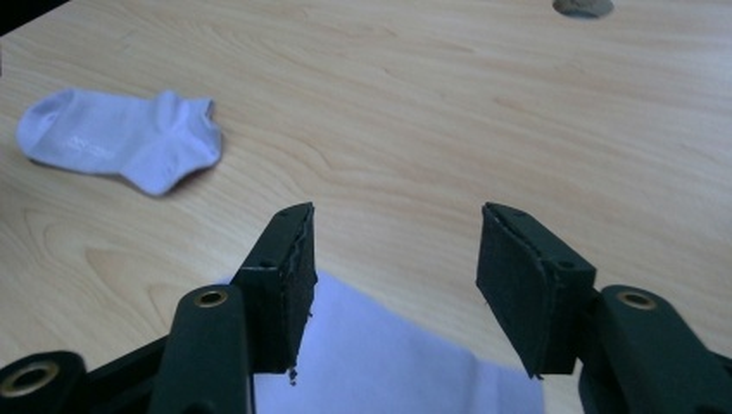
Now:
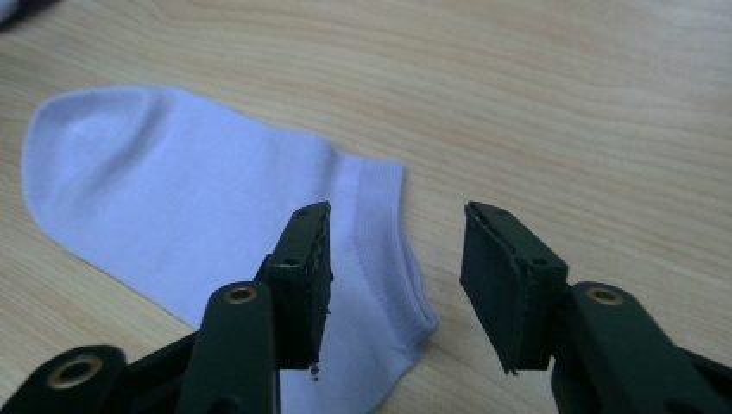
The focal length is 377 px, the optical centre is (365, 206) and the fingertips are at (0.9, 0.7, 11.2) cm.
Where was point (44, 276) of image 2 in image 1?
out of view
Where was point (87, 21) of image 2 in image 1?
[234, 191]
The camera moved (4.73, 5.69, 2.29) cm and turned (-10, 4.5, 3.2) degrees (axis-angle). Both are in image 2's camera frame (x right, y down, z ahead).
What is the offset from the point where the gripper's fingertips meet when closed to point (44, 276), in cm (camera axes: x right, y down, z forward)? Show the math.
Same point in image 1: out of view, so can't triangulate
Estimated depth ≈ 13.9 cm
Right of the camera ≈ -12.0 cm
Down from the camera ≈ 2.6 cm
Offset = (right, down, depth) − fingertips = (-12.0, 2.6, 13.9) − (0.9, 0.7, 11.2) = (-12.9, 1.9, 2.7) cm
Is that point where the fingertips would close? no
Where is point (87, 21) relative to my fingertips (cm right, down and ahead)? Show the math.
Same point in image 1: (234, 191)
Lens distortion: small
Corrected for the turn = (234, 191) rotated by (10, -4.5, -3.2) degrees = (194, 131)
Shift in y = 131 − 21 = 110 px
Pixels from centre = 131 − 206 = -75 px
Depth = (focal length × move down − pixels from centre × move ahead) ÷ shift = (377 × 5.69 − (-75) × 2.29) ÷ 110 = (2145.13 − (-171.75)) ÷ 110 = 2316.88 ÷ 110 = 21.1 cm
Right of the camera ≈ -15.8 cm
Down from the camera ≈ -10.5 cm
Offset = (right, down, depth) − fingertips = (-15.8, -10.5, 21.1) − (0.9, 0.7, 11.2) = (-16.7, -11.2, 9.9) cm
Is that point where the fingertips would close? no
